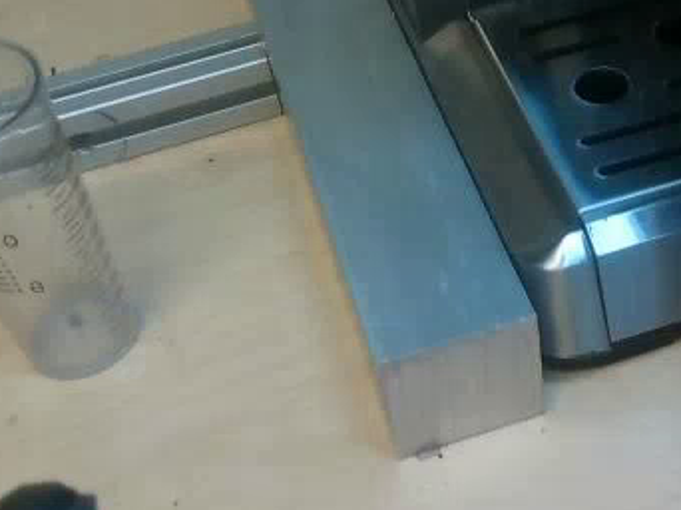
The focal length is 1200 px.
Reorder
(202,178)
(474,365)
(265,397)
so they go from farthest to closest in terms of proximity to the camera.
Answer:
(202,178)
(265,397)
(474,365)

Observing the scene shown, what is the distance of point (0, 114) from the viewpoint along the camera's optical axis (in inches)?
15.37

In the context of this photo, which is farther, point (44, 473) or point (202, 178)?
point (202, 178)

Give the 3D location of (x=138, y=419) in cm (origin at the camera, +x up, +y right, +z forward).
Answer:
(-5.6, -6.8, 41.7)

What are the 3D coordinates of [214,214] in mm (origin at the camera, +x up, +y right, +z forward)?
(16, -49, 482)

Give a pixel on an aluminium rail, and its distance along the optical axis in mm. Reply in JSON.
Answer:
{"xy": [94, 110], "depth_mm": 501}

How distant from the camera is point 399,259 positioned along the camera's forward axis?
0.38 metres

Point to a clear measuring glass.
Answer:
[4, 202]

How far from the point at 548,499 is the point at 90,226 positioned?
17.2cm

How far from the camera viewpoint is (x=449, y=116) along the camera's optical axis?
42.3cm

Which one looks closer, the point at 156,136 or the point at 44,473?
the point at 44,473

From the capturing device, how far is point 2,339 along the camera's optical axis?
45.3 cm

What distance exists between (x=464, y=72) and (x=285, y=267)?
9.8 centimetres

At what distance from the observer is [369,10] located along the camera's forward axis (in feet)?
1.56

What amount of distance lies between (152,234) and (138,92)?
0.06 metres

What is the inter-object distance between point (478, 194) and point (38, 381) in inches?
6.66

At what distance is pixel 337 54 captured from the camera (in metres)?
0.46

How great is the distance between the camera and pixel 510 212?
0.38 m

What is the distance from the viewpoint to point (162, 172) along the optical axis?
504 mm

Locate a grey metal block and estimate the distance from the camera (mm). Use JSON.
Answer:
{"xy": [373, 194], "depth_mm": 404}
